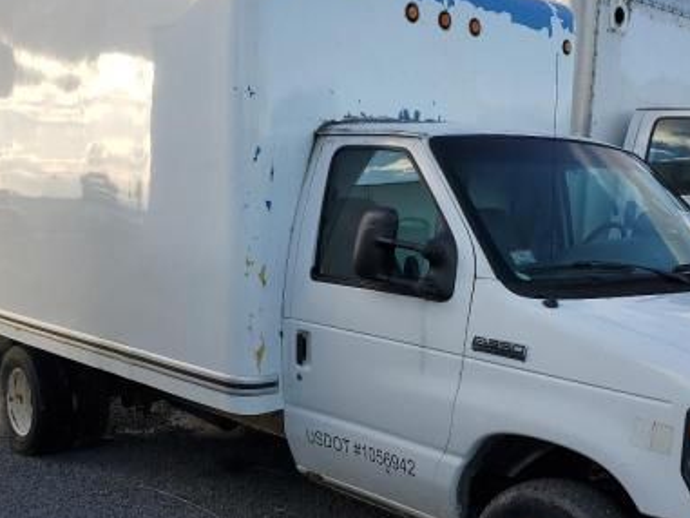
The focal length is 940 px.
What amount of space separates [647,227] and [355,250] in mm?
1365

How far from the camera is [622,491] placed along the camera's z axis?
333 centimetres

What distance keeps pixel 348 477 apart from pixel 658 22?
5344mm

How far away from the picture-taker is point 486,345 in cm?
354

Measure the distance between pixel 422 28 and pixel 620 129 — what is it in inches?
123

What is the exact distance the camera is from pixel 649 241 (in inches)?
160

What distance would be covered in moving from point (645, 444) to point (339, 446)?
1569 millimetres

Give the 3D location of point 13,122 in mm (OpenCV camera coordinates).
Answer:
(-2131, -877, 6226)

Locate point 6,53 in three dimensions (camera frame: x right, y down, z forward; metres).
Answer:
(-2.17, -1.32, 6.24)

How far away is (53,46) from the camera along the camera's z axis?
5.71 m

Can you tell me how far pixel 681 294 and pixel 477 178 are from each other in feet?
3.12

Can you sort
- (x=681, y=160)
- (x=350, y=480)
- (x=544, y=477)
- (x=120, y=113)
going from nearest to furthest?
(x=544, y=477), (x=350, y=480), (x=120, y=113), (x=681, y=160)

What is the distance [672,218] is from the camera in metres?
4.32

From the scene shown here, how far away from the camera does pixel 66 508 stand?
5377 millimetres

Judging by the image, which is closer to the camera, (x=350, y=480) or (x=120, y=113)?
(x=350, y=480)

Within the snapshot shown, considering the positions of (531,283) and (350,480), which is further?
(350,480)

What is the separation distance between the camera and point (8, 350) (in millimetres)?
6746

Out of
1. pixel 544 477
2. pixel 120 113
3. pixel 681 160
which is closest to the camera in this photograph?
pixel 544 477

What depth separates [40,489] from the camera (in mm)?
5699

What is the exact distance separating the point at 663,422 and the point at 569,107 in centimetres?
362

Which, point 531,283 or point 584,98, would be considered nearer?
point 531,283

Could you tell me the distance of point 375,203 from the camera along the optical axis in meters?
4.21

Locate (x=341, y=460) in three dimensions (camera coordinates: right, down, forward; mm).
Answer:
(-16, 907, 4195)
